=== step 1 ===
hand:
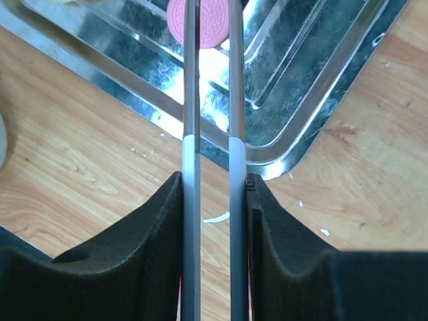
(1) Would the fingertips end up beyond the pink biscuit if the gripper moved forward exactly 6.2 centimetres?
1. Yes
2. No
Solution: 2
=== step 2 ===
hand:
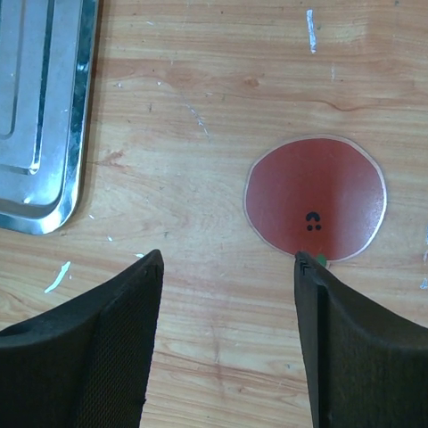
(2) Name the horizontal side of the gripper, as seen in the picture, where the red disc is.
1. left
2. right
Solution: 2
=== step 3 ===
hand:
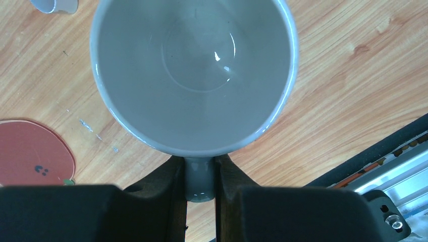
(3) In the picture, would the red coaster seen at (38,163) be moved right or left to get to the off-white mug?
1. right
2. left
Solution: 1
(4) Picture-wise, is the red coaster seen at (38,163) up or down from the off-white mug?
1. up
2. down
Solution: 2
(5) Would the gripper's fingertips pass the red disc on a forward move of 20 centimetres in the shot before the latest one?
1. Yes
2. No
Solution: 1
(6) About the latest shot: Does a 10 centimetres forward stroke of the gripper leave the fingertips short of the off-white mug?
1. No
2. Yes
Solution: 1
